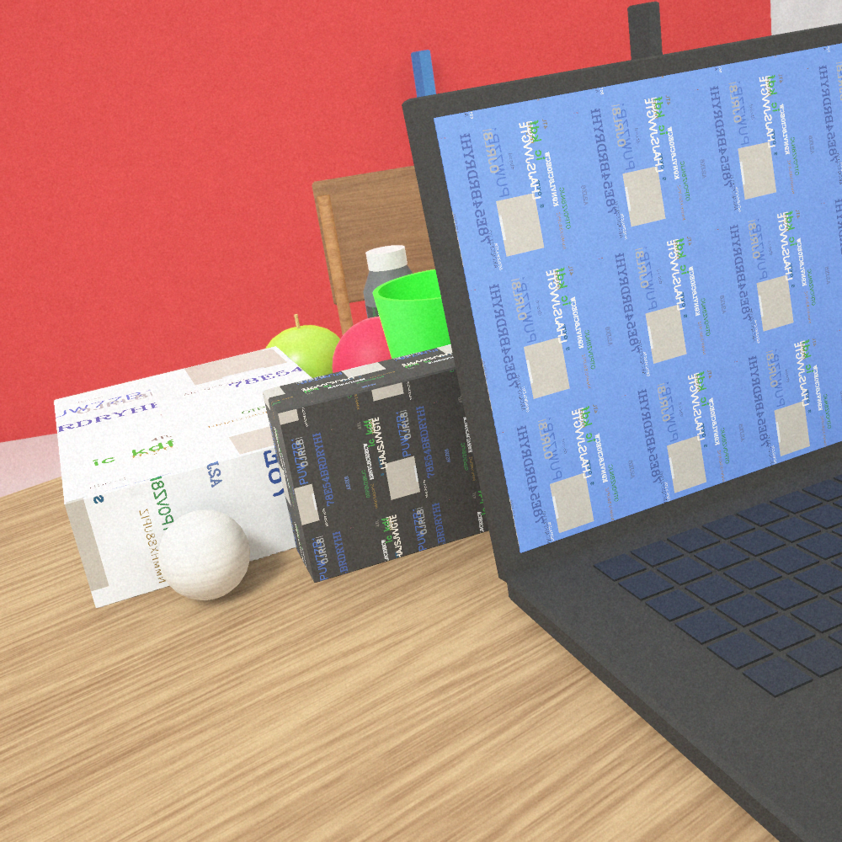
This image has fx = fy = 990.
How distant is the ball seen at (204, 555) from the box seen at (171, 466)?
The distance from the box seen at (171, 466) to the ball seen at (204, 555) is 5.9 centimetres.
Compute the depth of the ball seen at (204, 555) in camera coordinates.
The range from the camera to the ball seen at (204, 555) is 45.1 centimetres.
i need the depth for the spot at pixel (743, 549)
Seen from the camera, the spot at pixel (743, 549) lies at a depth of 41.8 centimetres.
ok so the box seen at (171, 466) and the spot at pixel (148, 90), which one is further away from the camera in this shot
Out of the box seen at (171, 466) and the spot at pixel (148, 90), the one further from the camera is the spot at pixel (148, 90).
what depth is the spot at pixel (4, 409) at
The spot at pixel (4, 409) appears at a camera distance of 354.3 centimetres.
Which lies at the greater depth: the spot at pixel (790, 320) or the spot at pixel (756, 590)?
Between the spot at pixel (790, 320) and the spot at pixel (756, 590), the one lying at greater depth is the spot at pixel (790, 320).
